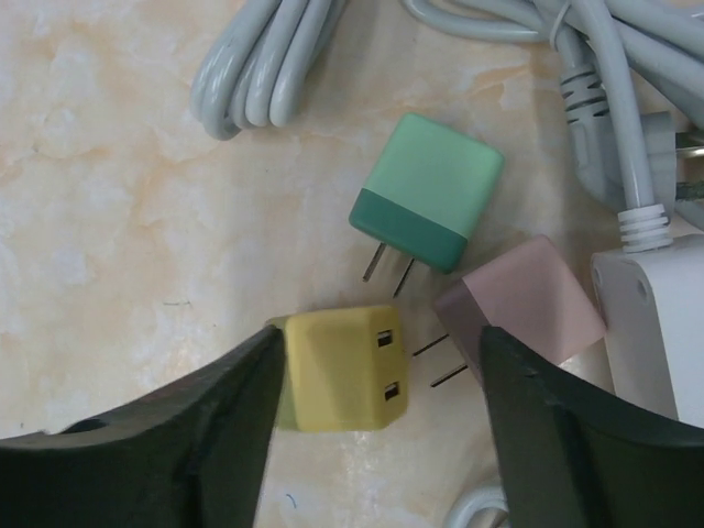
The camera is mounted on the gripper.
**Question:** If the picture were flipped upside down, would the yellow plug at (344, 395) be below the green plug at (426, 193)?
**Answer:** no

**Question:** If paint floods the photo upward from the bottom, does the yellow plug at (344, 395) stay clear of it longer than the green plug at (426, 193)?
**Answer:** no

